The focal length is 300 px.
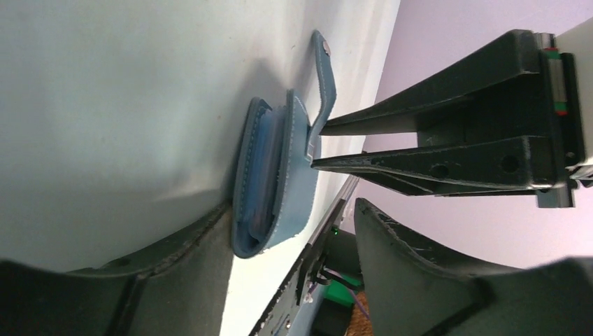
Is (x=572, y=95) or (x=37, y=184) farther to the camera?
(x=572, y=95)

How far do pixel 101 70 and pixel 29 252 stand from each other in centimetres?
4.4

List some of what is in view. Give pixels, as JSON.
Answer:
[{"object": "black rail", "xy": [315, 267]}]

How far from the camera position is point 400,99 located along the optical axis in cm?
17.2

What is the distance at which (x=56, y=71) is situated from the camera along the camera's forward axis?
6.1 centimetres

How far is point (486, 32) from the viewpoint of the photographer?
1.773 feet

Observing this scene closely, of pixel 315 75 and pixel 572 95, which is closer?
pixel 572 95

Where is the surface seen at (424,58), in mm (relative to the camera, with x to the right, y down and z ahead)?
(251, -219, 592)

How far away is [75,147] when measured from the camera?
0.069 meters

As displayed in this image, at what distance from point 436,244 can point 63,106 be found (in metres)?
0.100

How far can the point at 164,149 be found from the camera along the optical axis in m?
0.096

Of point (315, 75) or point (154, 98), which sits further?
point (315, 75)

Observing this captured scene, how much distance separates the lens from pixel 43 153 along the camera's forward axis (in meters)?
0.063

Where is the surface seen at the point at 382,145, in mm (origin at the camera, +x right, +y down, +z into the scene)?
(173, -49, 620)

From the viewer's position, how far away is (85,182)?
2.91 inches

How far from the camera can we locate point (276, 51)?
148 mm

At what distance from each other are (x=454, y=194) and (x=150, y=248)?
0.179 m

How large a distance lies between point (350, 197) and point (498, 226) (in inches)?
13.25
